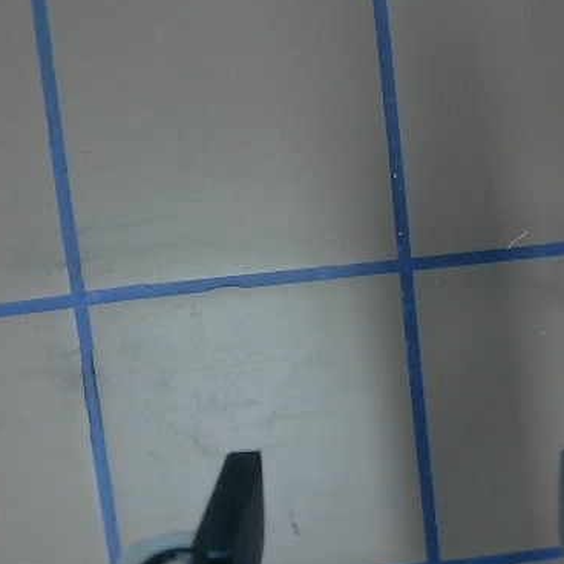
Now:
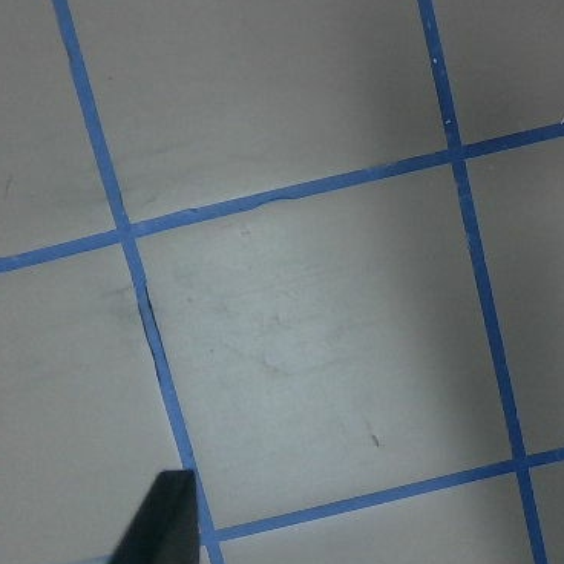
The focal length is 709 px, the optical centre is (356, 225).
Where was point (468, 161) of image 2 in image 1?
[415, 273]
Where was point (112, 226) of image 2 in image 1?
[68, 291]
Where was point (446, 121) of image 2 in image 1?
[399, 233]
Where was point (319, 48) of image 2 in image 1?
[288, 149]
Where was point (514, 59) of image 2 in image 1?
[470, 182]
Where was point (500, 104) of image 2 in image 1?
[452, 223]
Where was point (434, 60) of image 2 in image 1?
[395, 174]
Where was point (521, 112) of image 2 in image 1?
[471, 233]
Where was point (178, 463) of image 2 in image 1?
[100, 527]
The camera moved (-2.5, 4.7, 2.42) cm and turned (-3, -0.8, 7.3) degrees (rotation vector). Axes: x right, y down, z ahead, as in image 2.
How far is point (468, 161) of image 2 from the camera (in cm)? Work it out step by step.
In image 1: (415, 273)
Lens distortion: small
Without the rotation = (415, 273) rotated by (3, 0.8, -7.3) degrees = (428, 227)
Disparity in y = 227 - 161 = 66 px
Pixels from centre = 227 - 225 = 2 px
Depth = (focal length * move down - pixels from centre * move ahead) / disparity = (709 * 4.7 - 2 * 2.42) / 66 = (3332.3 - 4.84) / 66 = 3327.46 / 66 = 50.4 cm
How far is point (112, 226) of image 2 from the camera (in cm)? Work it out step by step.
In image 1: (68, 291)
Lens distortion: small
Without the rotation = (68, 291) rotated by (3, 0.8, -7.3) degrees = (89, 289)
Disparity in y = 289 - 226 = 63 px
Pixels from centre = 289 - 225 = 64 px
Depth = (focal length * move down - pixels from centre * move ahead) / disparity = (709 * 4.7 - 64 * 2.42) / 63 = (3332.3 - 154.88) / 63 = 3177.42 / 63 = 50.4 cm
